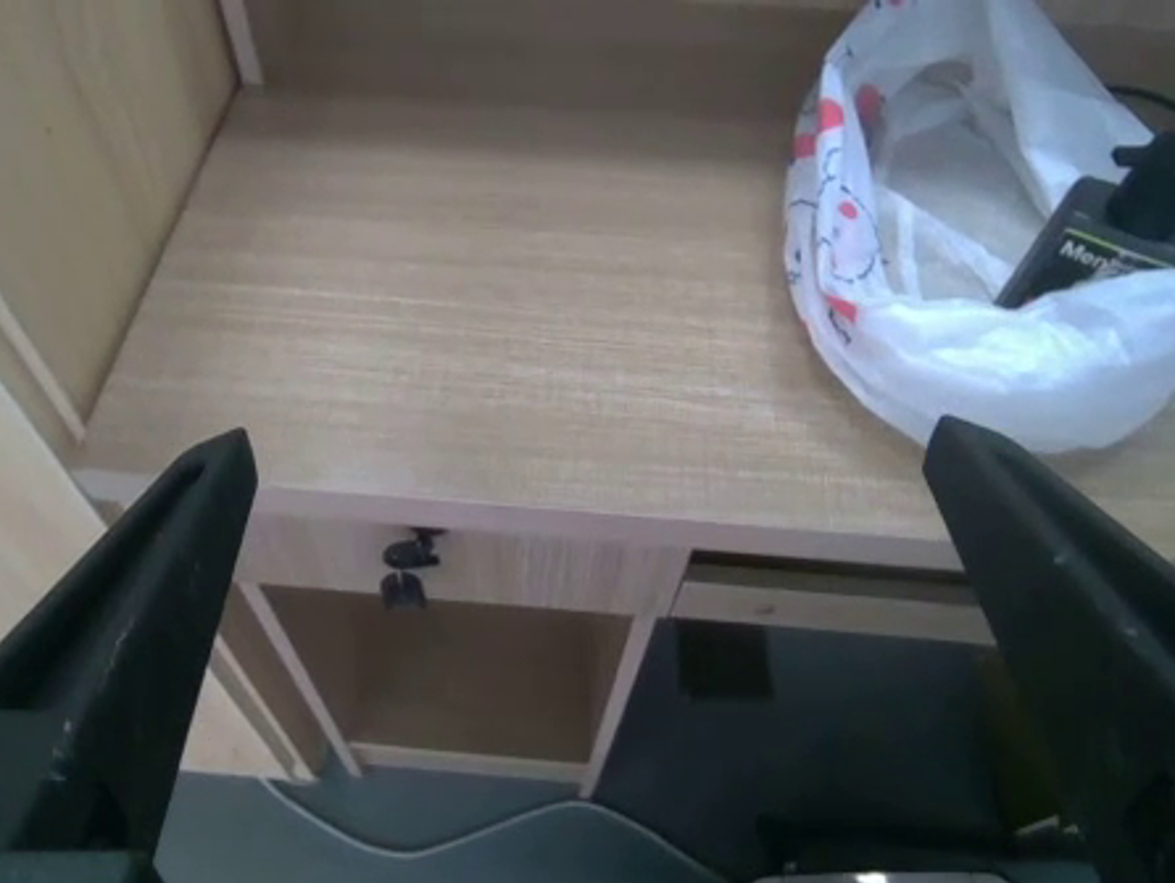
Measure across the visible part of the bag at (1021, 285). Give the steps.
Real size ≈ 25.8 cm
Edges: (822, 66), (1145, 421)
Size in pixels = sqrt((1145 - 822)^2 + (421 - 66)^2) = 480 px
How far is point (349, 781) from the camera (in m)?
1.02
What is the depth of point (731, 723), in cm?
106.4
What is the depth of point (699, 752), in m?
1.04
